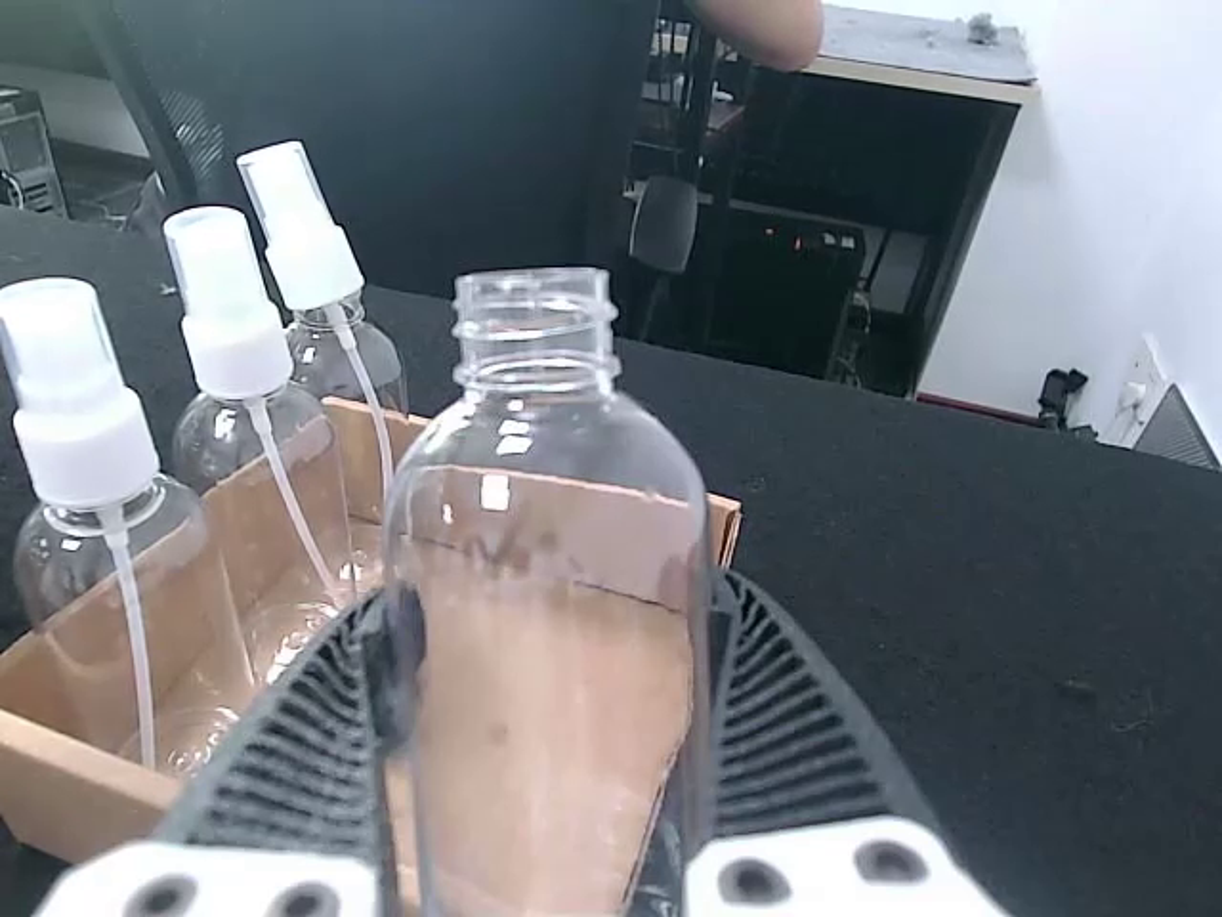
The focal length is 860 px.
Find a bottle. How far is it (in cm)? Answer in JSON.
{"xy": [545, 543], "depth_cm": 10.8}
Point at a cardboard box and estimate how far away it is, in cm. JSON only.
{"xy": [73, 801], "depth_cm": 19.3}
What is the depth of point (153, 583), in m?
0.186
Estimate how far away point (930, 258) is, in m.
1.655
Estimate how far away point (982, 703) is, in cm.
27.8
